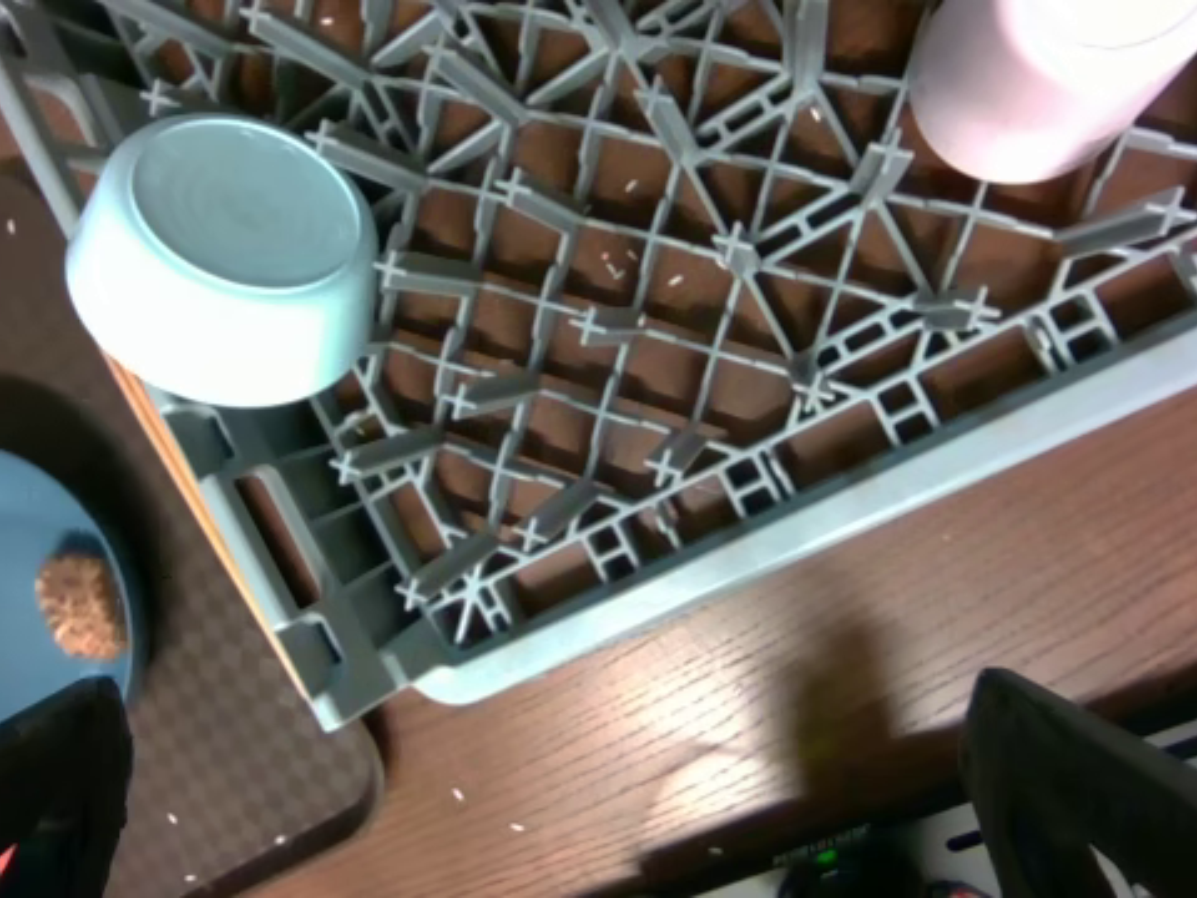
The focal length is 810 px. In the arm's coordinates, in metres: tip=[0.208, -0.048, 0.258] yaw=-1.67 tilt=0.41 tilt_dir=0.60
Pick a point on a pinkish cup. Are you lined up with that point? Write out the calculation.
Pinkish cup: at (1033, 73)
Where the gripper would land: (718, 462)
Error right in the image ≈ 0.088 m
Error up in the image ≈ 0.120 m
Image right, in the arm's axes = (cos(yaw), sin(yaw)) = (cos(-1.67), sin(-1.67)) = (-0.099, -0.995)
Image up, in the arm's axes = (-sin(yaw), cos(yaw)) = (0.995, -0.099)
Move = error right × image right + error up × image up = 0.088 × (-0.099, -0.995) + 0.120 × (0.995, -0.099) = (0.111, -0.099) m
New position = tip + move = (0.208, -0.048) + (0.111, -0.099) = (0.319, -0.147) m
Distance to move = √(0.111² + (-0.099)²) = 0.149 m
Lined up (within 0.02 m)? 0.149 ≥ 0.02, so no
